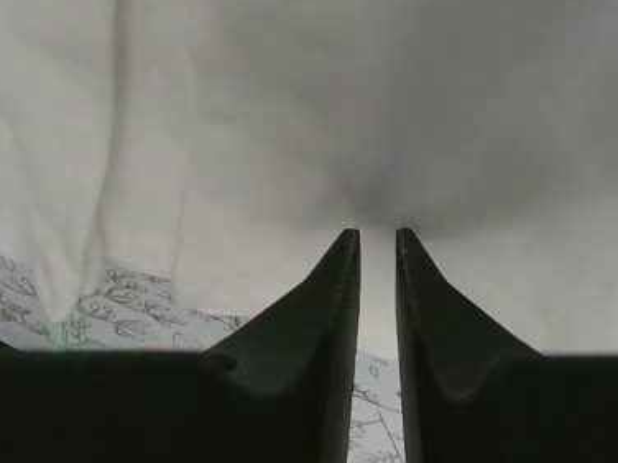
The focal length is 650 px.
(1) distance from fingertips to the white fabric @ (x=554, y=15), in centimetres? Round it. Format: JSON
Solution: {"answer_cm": 7}
